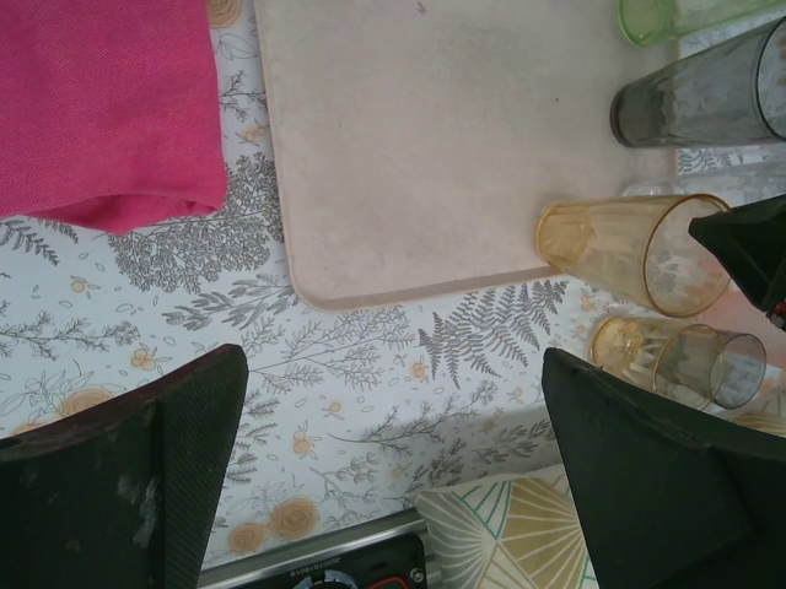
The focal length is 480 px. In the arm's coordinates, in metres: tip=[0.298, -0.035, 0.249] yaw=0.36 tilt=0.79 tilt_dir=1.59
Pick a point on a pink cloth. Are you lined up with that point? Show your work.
Pink cloth: at (103, 103)
Going straight down, the gripper lands at: (298, 282)
Gap right in the picture ~ -0.115 m
Gap up in the picture ~ 0.113 m
Picture right, in the arm's axes = (cos(yaw), sin(yaw)) = (cos(0.36), sin(0.36)) = (0.936, 0.352)
Picture up, in the arm's axes = (-sin(yaw), cos(yaw)) = (-0.352, 0.936)
Move = gap right * picture right + gap up * picture up = -0.115 * (0.936, 0.352) + 0.113 * (-0.352, 0.936) = (-0.147, 0.065) m
Goal = tip + move = (0.298, -0.035) + (-0.147, 0.065) = (0.151, 0.030) m
Distance to move = sqrt((-0.147)**2 + 0.065**2) = 0.161 m
Lined up (within 0.02 m)? 0.161 >= 0.02, so no
